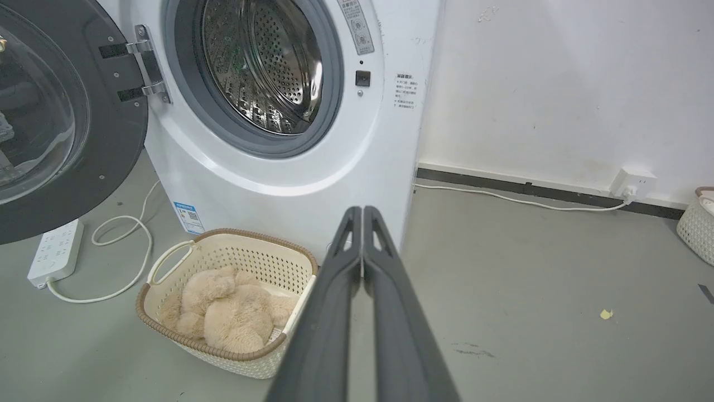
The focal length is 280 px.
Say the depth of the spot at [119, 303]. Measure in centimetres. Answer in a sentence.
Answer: I'd estimate 63.1 centimeters.
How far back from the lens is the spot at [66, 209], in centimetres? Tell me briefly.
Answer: Depth: 48.6 centimeters.
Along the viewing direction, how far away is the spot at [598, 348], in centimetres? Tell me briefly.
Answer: 55.9 centimeters, roughly.
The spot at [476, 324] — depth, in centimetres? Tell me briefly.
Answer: Maybe 61.2 centimeters.
